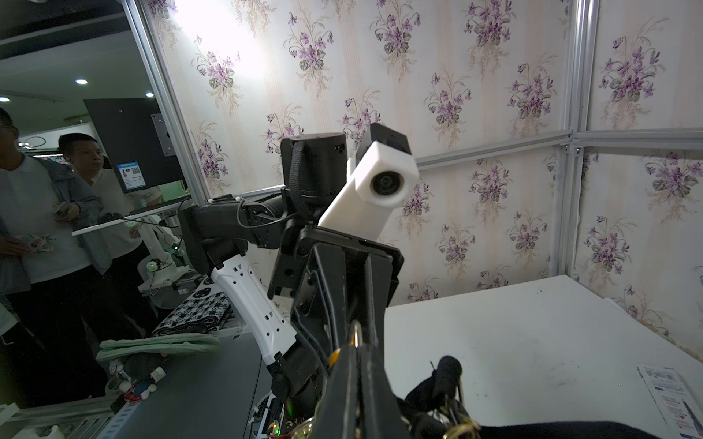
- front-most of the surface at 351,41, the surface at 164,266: surface at 351,41
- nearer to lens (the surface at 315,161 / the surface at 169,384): surface at 315,161
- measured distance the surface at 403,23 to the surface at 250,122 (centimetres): 44.3
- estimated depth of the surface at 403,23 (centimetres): 59.5
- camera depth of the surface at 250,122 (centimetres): 64.5
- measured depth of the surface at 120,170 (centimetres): 67.0
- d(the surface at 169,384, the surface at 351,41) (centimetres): 92.1
